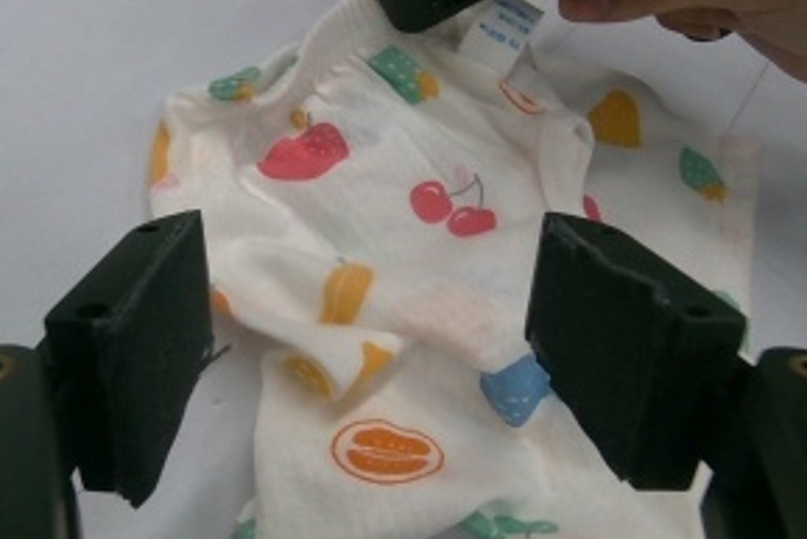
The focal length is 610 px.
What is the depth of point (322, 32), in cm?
22.2
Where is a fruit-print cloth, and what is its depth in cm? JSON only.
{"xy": [372, 166], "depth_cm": 21.0}
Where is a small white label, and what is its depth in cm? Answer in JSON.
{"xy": [506, 20], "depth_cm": 22.5}
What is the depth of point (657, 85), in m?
0.301
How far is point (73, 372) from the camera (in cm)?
7.8
